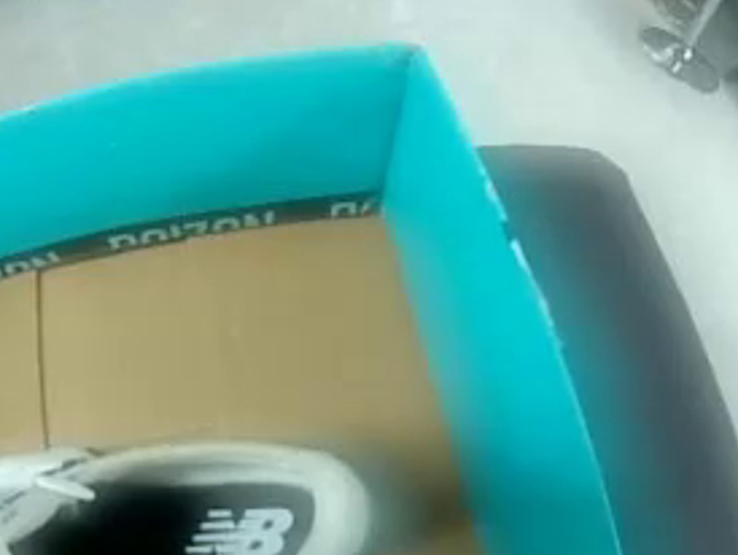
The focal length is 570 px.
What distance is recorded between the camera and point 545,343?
0.712ft

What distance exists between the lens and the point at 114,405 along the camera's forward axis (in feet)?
1.07

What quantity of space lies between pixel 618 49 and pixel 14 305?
2.16 meters

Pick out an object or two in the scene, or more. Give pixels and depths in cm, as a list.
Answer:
- shoebox (464,311): 29.4 cm

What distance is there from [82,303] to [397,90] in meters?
0.25

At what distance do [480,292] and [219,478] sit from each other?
0.16m

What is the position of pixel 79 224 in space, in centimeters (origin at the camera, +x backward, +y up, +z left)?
(-33.6, 4.1, 18.5)

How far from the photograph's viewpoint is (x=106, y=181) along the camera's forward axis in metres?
0.31

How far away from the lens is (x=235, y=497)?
0.27 metres

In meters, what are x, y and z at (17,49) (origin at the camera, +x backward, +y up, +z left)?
(-1.593, 0.855, 1.169)

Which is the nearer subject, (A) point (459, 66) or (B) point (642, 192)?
(B) point (642, 192)

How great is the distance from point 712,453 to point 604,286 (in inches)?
6.10

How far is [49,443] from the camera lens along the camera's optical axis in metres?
0.31

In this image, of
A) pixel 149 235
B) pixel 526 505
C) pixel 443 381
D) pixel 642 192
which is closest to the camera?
pixel 526 505

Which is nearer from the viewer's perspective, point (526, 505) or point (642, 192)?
point (526, 505)

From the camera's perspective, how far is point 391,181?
371 mm

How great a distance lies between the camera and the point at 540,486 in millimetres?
233

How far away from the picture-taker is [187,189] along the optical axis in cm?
34.0
